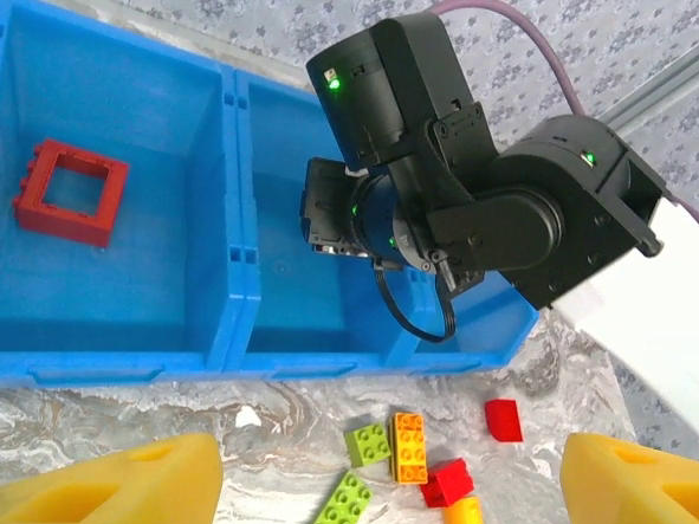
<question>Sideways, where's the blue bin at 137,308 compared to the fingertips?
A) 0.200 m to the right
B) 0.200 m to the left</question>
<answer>B</answer>
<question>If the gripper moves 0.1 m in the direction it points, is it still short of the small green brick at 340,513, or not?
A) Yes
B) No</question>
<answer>A</answer>
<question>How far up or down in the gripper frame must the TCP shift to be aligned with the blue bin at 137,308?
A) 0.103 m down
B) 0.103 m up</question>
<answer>A</answer>
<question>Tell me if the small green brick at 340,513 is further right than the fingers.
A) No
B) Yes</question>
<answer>A</answer>
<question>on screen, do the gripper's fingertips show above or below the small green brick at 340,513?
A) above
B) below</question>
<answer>A</answer>
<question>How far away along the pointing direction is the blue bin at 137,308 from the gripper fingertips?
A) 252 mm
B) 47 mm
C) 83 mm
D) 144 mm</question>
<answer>A</answer>
